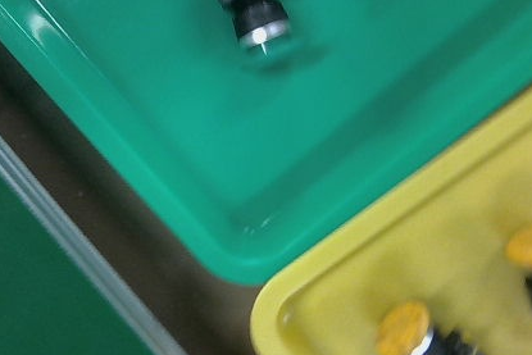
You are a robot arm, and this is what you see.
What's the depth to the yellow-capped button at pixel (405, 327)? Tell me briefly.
Looking through the camera, the yellow-capped button at pixel (405, 327) is about 33.9 centimetres away.
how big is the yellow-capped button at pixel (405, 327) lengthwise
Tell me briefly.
The maximum extent of the yellow-capped button at pixel (405, 327) is roughly 3.9 centimetres.
